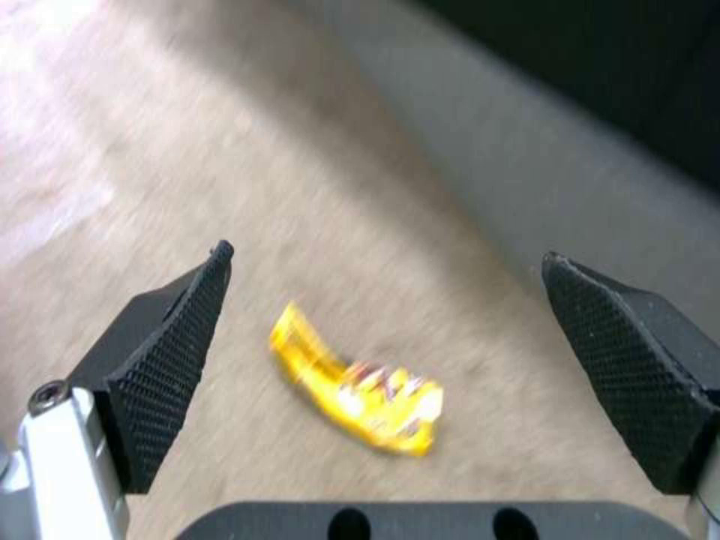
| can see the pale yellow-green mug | Nope. |
